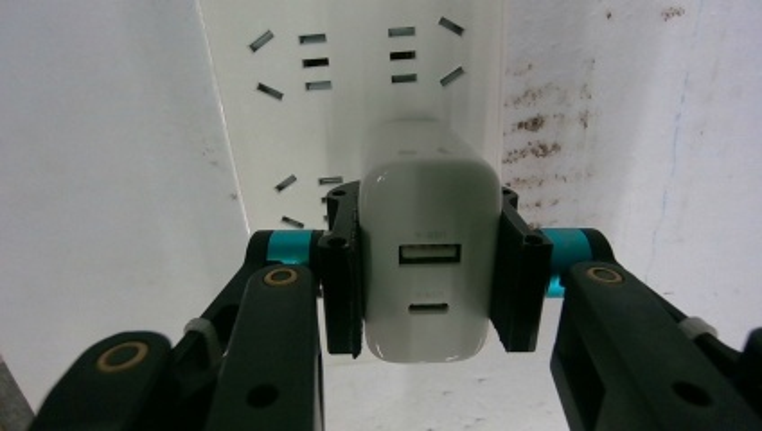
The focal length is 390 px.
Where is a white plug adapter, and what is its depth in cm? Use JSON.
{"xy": [430, 184], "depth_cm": 8.6}
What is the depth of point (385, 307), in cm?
9.6
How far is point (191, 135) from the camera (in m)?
0.146
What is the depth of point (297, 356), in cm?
5.7
